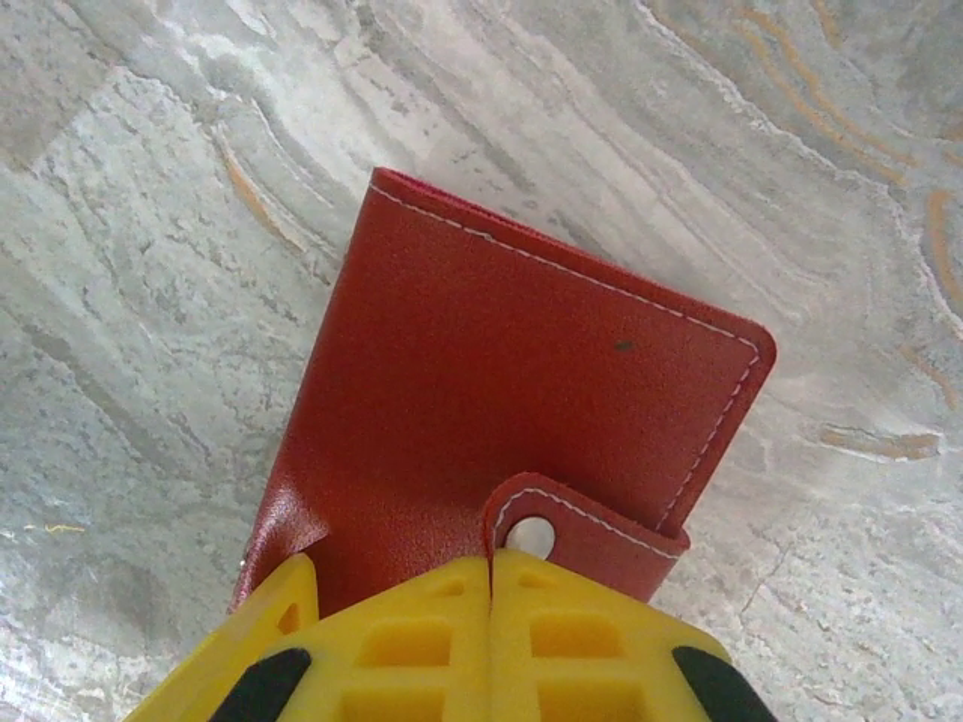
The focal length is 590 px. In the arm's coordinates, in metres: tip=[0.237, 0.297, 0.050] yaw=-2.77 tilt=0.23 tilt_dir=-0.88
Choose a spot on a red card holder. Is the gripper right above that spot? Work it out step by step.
Red card holder: at (495, 376)
Going straight down, the gripper lands at: (496, 524)
Offset right in the picture ~ 0.001 m
Offset up in the picture ~ 0.030 m
Picture right, in the arm's axes = (cos(yaw), sin(yaw)) = (cos(-2.77), sin(-2.77)) = (-0.932, -0.363)
Picture up, in the arm's axes = (-sin(yaw), cos(yaw)) = (0.363, -0.932)
Move = offset right * picture right + offset up * picture up = 0.001 * (-0.932, -0.363) + 0.030 * (0.363, -0.932) = (0.010, -0.028) m
New position = tip + move = (0.237, 0.297) + (0.010, -0.028) = (0.247, 0.269) m
Distance to move = sqrt(0.010**2 + (-0.028)**2) = 0.030 m
Lined up (within 0.02 m)? 0.030 >= 0.02, so no
